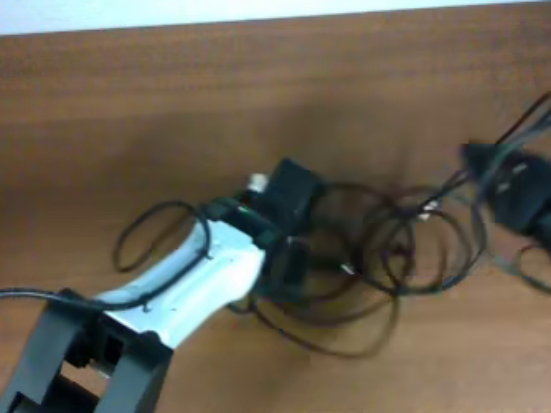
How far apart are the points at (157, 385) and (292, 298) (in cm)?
36.9
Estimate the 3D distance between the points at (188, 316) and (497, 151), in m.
0.334
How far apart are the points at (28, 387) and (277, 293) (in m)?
0.387
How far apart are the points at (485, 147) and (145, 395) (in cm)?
40.2
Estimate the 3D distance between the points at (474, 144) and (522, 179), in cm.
5.8
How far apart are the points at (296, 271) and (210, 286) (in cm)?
28.0
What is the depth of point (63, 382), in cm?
52.8
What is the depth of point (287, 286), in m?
0.843
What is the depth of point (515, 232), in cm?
63.8
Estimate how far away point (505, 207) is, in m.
0.644
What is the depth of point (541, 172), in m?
0.652
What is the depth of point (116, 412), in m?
0.488
